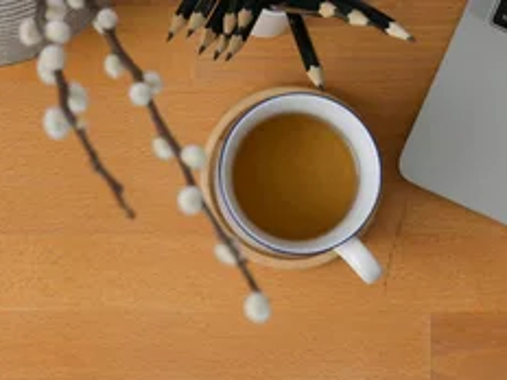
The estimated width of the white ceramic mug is 8 centimetres.
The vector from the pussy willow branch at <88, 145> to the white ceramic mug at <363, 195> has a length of 23 centimetres.
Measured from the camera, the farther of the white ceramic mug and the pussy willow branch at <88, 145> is the white ceramic mug.
